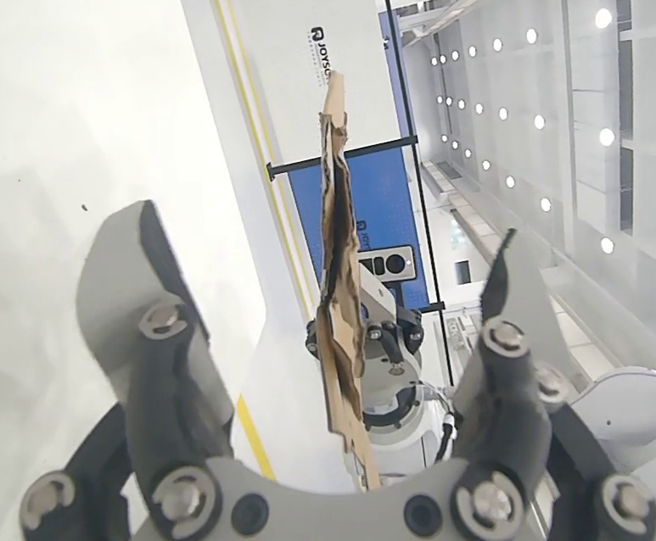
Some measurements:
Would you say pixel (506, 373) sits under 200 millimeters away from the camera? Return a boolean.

true

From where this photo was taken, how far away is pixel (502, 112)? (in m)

Roughly 6.893 meters.

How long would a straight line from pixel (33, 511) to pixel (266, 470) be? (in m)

About 2.353 meters, straight-line.

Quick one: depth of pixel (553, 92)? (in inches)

The depth is 221.6 inches.

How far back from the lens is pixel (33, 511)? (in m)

It's 0.071 meters away.

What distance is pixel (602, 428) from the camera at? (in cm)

52.0 centimeters, roughly.

